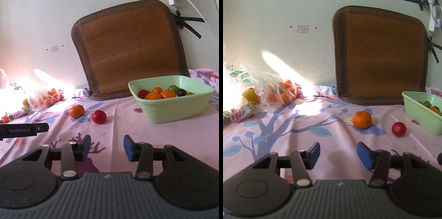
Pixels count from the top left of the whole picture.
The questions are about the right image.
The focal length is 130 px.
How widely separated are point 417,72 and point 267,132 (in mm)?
530

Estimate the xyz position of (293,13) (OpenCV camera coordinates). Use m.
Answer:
(-0.124, -0.293, 0.285)

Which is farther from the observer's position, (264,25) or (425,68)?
(425,68)

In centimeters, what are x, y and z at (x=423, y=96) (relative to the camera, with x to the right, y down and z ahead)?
(29.6, -4.9, 33.5)

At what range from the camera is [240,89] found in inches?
10.67

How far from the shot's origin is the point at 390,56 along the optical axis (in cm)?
36.9

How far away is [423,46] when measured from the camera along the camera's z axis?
13.81 inches

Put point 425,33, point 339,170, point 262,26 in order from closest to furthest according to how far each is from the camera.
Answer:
point 339,170
point 262,26
point 425,33

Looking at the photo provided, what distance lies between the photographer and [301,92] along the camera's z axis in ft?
1.27

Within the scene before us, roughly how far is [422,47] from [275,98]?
541 mm

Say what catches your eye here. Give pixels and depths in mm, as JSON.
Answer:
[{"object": "orange mandarin", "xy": [361, 119], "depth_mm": 227}, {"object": "brown woven cushion", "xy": [379, 55], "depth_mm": 368}, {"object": "pale green bowl", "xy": [421, 113], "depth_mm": 238}, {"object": "red tomato", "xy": [399, 129], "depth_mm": 205}]

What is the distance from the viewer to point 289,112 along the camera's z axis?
0.28 metres

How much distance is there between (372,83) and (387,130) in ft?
0.73

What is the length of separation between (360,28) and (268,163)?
39.9 cm

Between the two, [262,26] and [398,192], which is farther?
[262,26]

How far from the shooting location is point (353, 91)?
0.41 m

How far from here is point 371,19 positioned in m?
0.31

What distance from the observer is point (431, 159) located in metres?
0.15
